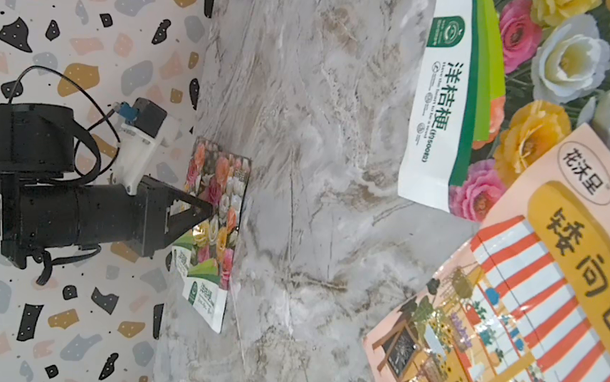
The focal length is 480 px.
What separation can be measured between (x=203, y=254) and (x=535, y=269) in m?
0.421

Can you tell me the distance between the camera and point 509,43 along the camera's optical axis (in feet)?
0.764

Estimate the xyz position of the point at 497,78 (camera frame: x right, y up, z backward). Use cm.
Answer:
(9.5, 5.2, -23.7)

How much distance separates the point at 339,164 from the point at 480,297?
15.1cm

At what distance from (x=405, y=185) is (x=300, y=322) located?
0.140m

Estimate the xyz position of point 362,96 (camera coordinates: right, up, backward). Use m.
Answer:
(0.040, 0.062, -0.335)

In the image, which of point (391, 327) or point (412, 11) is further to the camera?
point (412, 11)

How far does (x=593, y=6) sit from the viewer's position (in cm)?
19.9

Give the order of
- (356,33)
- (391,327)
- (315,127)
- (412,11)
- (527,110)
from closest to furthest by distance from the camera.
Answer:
1. (527,110)
2. (391,327)
3. (412,11)
4. (356,33)
5. (315,127)

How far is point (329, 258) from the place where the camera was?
342 millimetres

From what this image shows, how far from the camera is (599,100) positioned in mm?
192

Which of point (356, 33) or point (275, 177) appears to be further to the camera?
point (275, 177)

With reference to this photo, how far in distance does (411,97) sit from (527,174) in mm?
99

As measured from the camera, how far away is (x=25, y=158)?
16.54 inches

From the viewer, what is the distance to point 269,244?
1.411 ft

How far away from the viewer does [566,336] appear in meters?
0.189

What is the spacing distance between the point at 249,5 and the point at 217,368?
14.88 inches

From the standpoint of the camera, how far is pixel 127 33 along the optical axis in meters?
0.723

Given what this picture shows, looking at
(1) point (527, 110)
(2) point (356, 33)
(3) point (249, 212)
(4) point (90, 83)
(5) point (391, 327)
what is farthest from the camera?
(4) point (90, 83)

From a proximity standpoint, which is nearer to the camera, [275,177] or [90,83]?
[275,177]

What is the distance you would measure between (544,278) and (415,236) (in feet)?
0.264

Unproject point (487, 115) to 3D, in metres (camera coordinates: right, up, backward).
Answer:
(0.091, 0.035, -0.238)

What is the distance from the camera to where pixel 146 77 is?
29.26 inches
